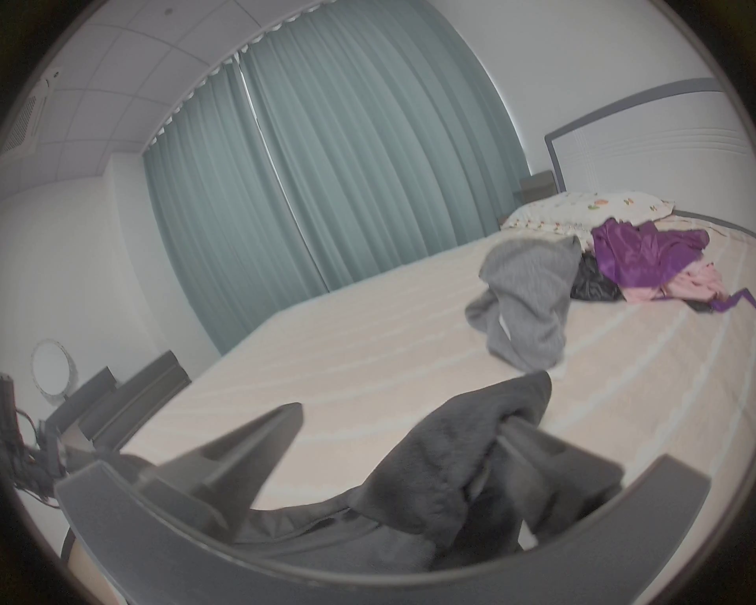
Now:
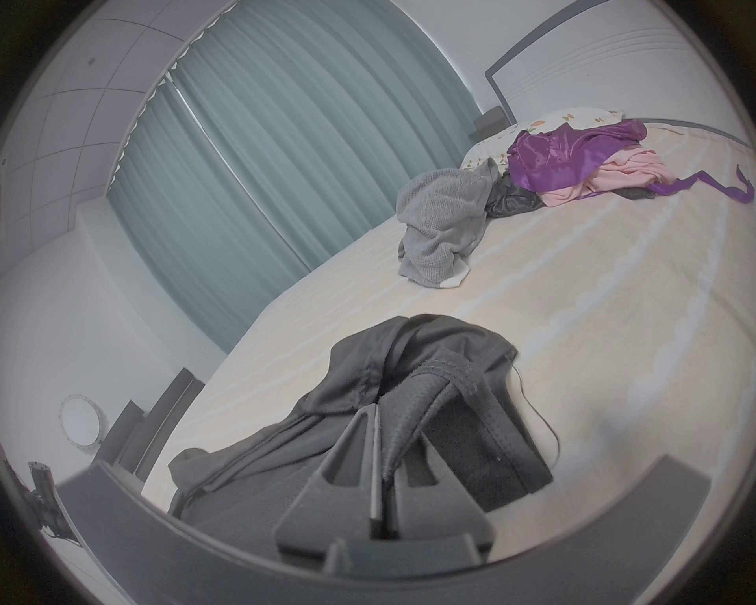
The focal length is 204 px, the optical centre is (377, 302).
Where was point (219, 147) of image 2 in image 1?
[267, 139]
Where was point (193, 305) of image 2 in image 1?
[196, 288]
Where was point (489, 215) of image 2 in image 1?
[571, 296]
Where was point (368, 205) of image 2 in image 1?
[401, 236]
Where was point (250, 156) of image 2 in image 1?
[297, 158]
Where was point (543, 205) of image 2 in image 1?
[623, 299]
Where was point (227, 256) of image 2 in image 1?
[245, 250]
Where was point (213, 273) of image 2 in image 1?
[226, 263]
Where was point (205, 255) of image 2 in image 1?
[223, 243]
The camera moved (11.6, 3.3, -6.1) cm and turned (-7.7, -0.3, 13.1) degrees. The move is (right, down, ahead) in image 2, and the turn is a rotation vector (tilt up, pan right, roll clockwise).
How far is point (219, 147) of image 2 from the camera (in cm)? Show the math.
In image 1: (267, 139)
Lens distortion: too large to triangulate
Estimated depth ≈ 104.0 cm
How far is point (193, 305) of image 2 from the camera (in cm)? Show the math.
In image 1: (196, 288)
Lens distortion: too large to triangulate
Estimated depth ≈ 172.8 cm
